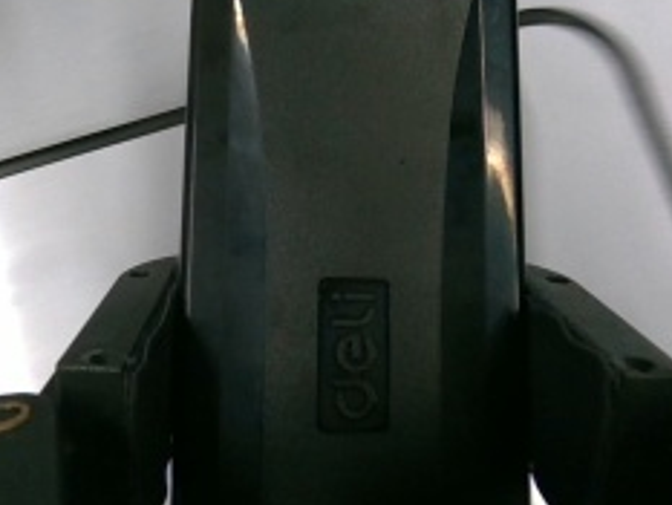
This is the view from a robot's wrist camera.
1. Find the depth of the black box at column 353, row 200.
about 3.2in
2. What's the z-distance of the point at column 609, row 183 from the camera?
about 5.2in
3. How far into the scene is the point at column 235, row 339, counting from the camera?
about 3.0in
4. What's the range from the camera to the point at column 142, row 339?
about 2.7in
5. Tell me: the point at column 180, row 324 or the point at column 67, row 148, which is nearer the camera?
the point at column 180, row 324
